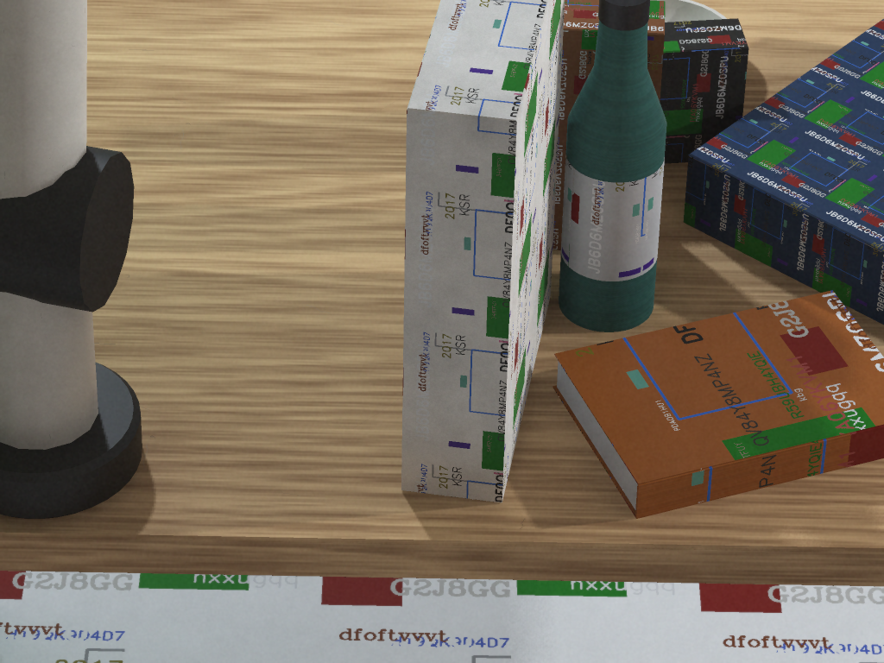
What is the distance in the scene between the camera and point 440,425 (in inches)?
76.65

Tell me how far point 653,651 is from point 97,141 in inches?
34.81

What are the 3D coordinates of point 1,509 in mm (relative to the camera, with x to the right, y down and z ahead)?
(-254, 103, 1953)

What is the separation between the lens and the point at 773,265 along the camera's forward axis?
7.072ft

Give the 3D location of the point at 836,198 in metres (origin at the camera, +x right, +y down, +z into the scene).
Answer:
(0.248, -0.083, 2.125)

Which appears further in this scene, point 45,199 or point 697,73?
point 697,73

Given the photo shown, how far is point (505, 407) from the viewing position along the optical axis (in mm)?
1931

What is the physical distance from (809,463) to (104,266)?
0.433m

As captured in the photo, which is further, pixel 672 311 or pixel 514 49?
pixel 672 311

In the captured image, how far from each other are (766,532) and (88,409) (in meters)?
0.399

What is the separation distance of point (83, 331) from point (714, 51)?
50.1 cm

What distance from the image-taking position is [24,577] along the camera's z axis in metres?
2.983

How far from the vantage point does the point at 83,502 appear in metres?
1.956

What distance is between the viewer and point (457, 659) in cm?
291.3

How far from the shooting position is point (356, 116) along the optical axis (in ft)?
7.489

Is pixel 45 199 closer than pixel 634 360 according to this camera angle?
Yes

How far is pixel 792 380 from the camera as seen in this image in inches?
79.87
